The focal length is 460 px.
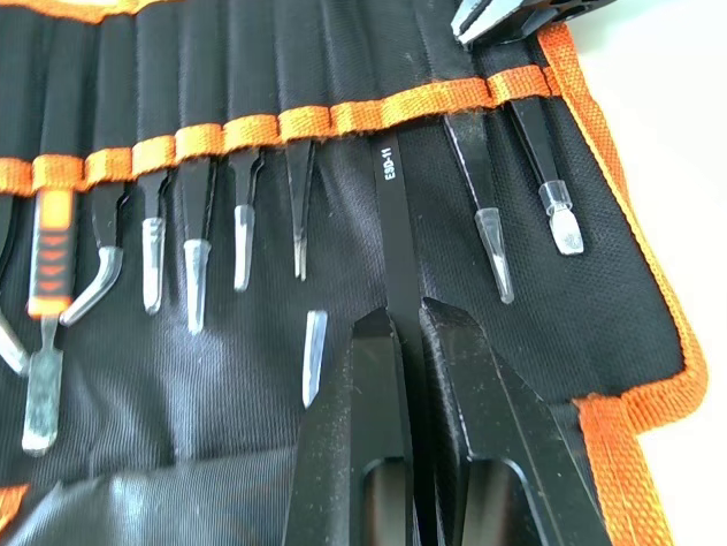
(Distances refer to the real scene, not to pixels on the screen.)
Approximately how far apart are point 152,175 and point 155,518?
8.9 cm

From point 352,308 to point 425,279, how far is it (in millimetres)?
19

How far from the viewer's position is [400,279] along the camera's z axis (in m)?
0.109

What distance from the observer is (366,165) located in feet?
0.411

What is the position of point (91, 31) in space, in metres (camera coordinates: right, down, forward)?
(-0.090, -0.080, 0.148)

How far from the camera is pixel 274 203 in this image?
12.4cm

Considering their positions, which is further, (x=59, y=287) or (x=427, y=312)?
(x=59, y=287)

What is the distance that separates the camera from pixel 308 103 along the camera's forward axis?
129 mm

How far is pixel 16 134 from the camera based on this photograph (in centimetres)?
13.2

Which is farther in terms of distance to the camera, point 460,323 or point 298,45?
point 298,45

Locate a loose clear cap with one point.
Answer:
(313, 357)

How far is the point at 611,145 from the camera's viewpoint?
0.397 ft

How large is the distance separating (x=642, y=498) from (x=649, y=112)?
0.102 meters

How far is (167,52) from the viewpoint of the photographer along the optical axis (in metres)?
0.142

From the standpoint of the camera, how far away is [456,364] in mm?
69

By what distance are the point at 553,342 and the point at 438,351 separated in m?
0.046

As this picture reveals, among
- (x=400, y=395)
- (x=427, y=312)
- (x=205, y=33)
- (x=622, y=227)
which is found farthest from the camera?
(x=205, y=33)

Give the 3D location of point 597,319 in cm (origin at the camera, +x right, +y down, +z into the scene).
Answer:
(5.5, 1.1, 10.7)
